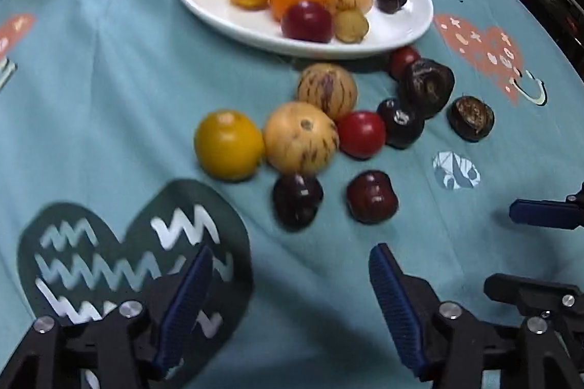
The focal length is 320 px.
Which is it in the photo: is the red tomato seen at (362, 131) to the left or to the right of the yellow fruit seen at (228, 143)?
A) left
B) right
B) right
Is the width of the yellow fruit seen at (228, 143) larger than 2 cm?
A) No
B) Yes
B) Yes
